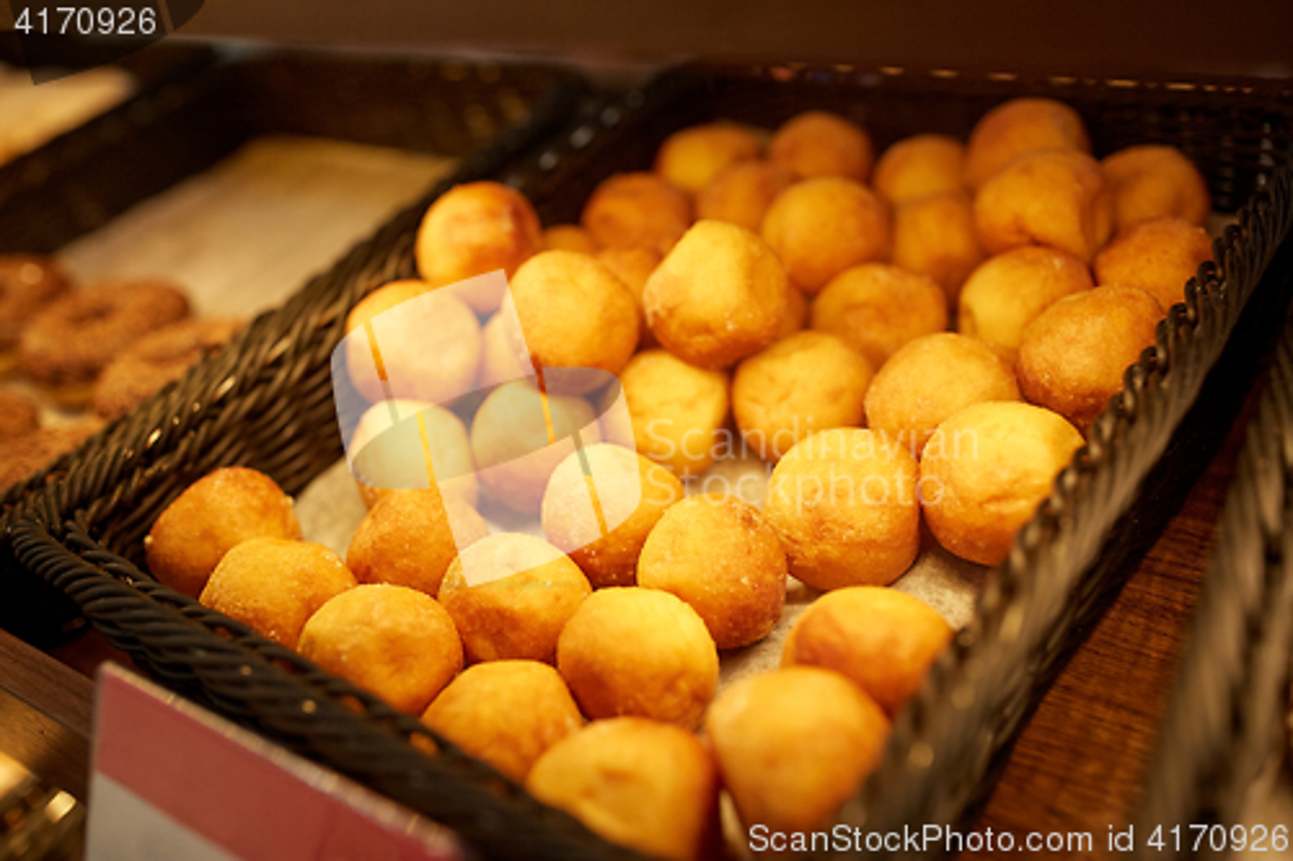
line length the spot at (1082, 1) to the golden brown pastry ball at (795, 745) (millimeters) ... 205
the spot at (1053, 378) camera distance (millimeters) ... 403
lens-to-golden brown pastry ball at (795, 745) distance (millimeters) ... 311
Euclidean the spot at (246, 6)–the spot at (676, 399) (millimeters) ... 199
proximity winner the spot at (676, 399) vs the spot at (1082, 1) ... spot at (1082, 1)
